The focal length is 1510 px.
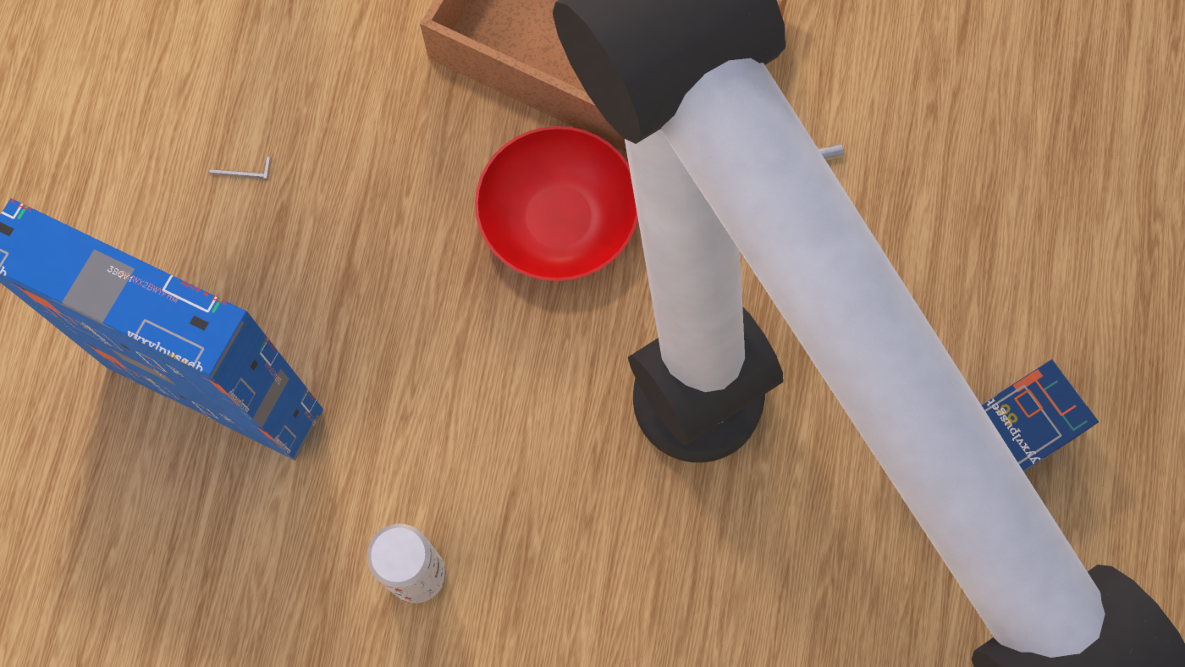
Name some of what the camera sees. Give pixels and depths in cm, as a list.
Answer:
- hex key (245, 173): 148.4 cm
- box (157, 329): 111.2 cm

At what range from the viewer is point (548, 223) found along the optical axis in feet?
4.82

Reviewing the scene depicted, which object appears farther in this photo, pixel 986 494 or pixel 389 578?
pixel 389 578

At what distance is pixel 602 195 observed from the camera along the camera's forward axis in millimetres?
1473

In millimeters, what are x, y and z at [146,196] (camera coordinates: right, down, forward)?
(-438, -134, 1484)

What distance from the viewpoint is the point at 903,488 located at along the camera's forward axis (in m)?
0.92

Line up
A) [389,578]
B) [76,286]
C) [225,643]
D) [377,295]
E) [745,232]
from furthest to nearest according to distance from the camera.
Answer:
1. [377,295]
2. [225,643]
3. [389,578]
4. [76,286]
5. [745,232]

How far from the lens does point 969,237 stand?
146.7cm

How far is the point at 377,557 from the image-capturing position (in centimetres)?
125.1

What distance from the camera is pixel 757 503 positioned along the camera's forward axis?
1397mm

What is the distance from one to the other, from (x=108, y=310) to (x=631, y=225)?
1.685ft

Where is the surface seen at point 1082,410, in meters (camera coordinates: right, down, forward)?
(0.430, 0.067, 1.324)

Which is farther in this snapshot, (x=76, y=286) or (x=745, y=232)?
(x=76, y=286)

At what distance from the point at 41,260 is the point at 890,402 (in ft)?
2.10

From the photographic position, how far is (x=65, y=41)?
60.26 inches

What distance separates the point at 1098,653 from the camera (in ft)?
3.02

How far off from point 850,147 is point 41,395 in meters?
0.82

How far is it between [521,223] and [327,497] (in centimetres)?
32.2
